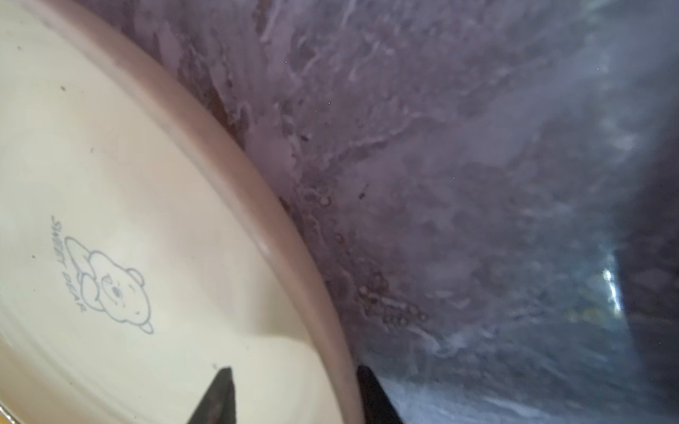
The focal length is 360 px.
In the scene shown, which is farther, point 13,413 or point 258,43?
point 13,413

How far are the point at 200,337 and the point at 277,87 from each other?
81mm

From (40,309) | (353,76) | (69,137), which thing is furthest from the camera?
(40,309)

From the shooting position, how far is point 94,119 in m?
0.08

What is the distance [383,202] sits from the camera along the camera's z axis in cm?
7.9

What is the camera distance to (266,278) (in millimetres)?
89

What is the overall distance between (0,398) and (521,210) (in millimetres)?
219

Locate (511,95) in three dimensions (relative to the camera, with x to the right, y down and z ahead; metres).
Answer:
(0.028, -0.018, 0.063)

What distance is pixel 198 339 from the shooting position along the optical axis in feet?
0.38

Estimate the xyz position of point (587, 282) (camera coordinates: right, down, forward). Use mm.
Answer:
(46, 12, 75)

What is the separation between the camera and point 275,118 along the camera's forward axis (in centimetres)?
7.6

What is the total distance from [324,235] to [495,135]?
42 millimetres

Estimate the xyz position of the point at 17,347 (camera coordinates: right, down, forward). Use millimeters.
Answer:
(-146, 58, 149)

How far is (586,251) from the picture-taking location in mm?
73

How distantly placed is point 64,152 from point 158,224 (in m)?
0.03

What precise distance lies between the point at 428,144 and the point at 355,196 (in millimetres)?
19

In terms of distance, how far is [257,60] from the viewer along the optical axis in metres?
0.07

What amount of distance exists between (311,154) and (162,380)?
108 mm

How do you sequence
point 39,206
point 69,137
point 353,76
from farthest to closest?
point 39,206 > point 69,137 > point 353,76

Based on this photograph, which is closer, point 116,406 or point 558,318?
point 558,318

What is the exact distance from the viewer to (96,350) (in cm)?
14.0

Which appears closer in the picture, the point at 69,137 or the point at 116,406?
the point at 69,137

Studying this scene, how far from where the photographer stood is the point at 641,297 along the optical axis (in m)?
0.07
